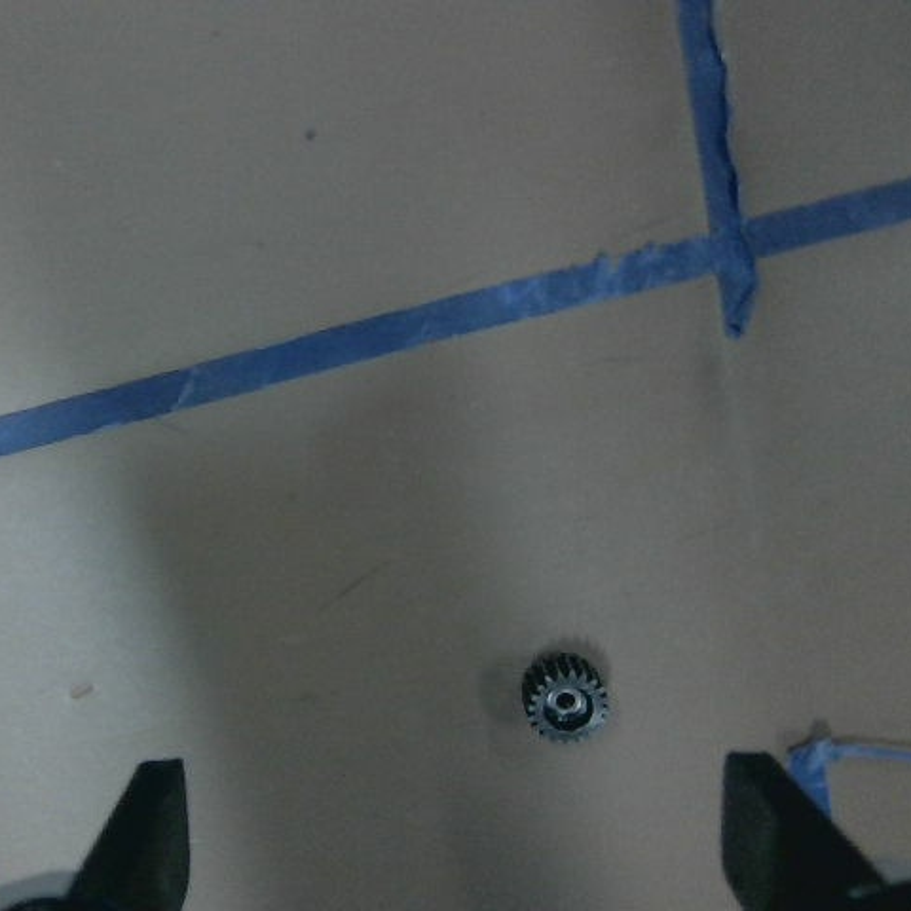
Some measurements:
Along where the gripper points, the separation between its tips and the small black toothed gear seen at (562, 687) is 74 mm.
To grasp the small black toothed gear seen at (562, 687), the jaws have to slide right.
